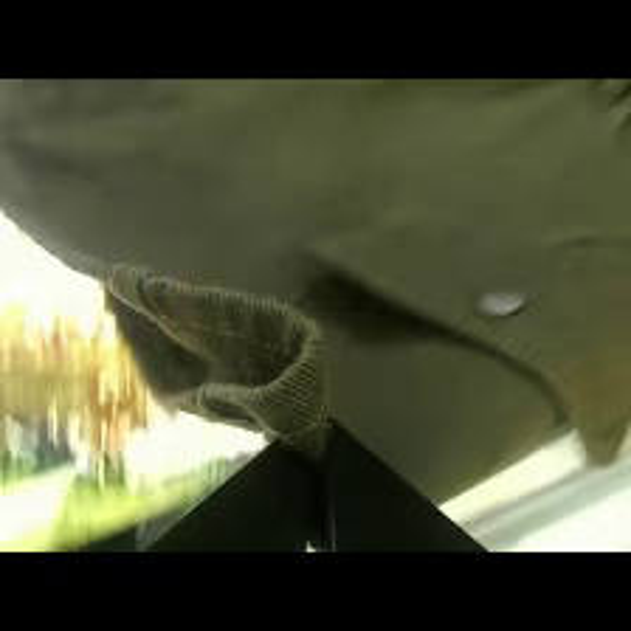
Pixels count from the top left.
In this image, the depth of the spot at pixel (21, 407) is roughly 335 mm.
